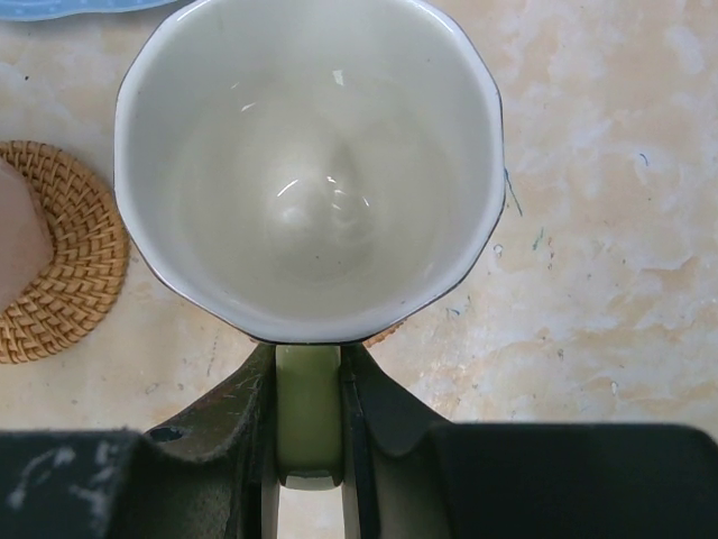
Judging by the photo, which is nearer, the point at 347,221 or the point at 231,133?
the point at 231,133

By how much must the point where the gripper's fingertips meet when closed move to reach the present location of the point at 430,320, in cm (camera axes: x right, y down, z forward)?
(4.6, 0.2, 7.7)

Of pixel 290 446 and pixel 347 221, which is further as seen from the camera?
pixel 347 221

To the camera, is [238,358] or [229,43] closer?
[229,43]

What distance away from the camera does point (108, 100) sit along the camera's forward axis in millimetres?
213

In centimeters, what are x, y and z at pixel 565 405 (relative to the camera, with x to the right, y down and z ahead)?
(9.6, 6.3, 23.1)

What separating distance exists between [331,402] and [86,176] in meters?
0.169

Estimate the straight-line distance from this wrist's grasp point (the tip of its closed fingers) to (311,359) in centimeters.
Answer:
4.1

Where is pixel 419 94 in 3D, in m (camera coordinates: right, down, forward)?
(0.013, -0.039, 0.110)

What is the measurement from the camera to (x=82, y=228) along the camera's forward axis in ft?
0.675

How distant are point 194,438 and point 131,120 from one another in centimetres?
6.1

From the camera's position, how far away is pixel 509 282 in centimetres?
22.9

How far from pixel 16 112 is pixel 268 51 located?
169 millimetres

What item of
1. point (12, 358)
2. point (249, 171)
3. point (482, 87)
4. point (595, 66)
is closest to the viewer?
point (482, 87)

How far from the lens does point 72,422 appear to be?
0.208 m

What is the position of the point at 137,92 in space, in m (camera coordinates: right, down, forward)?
(-0.044, -0.035, 0.092)

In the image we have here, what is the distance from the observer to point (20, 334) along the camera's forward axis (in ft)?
0.661

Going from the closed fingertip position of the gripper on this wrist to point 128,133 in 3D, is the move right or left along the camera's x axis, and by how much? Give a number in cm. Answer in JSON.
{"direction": "left", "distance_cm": 3.1}

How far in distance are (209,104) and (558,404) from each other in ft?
0.663

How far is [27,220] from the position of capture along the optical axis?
0.168 m

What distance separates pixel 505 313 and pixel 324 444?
0.149 metres

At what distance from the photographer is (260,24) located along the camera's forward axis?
10.5 centimetres

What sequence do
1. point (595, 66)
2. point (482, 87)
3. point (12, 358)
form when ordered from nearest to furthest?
point (482, 87), point (12, 358), point (595, 66)

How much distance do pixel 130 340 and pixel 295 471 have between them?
14.5 cm

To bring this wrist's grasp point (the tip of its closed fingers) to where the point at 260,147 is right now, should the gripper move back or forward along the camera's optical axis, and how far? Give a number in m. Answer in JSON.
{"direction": "back", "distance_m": 0.026}

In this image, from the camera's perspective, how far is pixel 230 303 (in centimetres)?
9.0

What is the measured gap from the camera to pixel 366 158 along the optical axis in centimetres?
12.7
